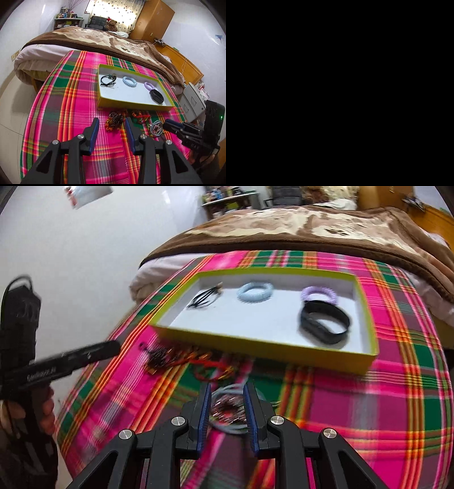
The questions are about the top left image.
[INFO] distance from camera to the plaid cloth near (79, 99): 7.6 inches
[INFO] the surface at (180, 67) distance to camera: 43.8 inches
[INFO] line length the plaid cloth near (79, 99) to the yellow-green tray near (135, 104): 5.3 inches
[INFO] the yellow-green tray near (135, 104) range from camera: 7.9 inches
